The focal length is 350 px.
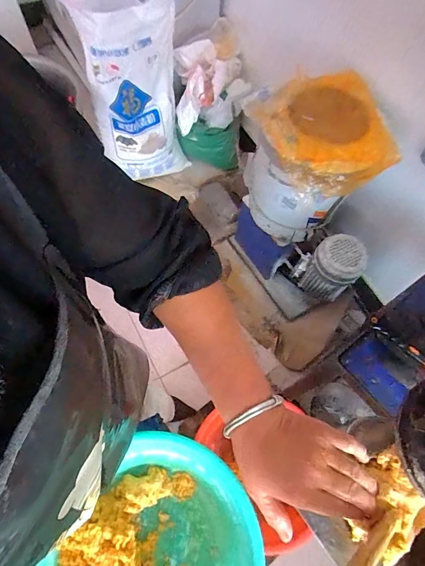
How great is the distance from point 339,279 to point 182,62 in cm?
109.1

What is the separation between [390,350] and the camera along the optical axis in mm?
743

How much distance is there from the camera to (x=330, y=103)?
3.113 ft

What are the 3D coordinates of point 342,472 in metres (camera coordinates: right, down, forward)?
(0.123, 0.179, 0.333)

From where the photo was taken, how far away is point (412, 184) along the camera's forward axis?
1032 millimetres

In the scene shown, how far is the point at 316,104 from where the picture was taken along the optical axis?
944mm

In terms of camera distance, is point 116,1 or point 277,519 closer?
point 277,519

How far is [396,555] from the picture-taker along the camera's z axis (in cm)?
33.0

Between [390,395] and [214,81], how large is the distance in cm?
132.8

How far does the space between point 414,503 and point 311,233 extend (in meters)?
0.978

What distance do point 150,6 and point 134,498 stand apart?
4.748 ft

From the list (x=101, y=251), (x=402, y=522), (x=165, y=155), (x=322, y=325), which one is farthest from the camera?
(x=165, y=155)

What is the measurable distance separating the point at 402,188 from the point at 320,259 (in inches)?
12.36

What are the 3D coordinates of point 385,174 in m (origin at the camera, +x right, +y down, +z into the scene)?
(0.522, -0.325, 1.072)

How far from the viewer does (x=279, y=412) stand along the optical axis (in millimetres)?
355

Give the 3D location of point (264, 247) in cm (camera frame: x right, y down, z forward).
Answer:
(21.8, -14.9, 148.3)

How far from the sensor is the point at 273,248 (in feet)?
4.789

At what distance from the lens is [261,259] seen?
1512 mm

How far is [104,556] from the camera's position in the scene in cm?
66.9

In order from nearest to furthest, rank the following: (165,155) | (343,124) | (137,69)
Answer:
1. (343,124)
2. (137,69)
3. (165,155)

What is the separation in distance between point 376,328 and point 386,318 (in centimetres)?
6.4

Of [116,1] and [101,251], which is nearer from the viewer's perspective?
[101,251]

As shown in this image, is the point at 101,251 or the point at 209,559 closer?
the point at 101,251
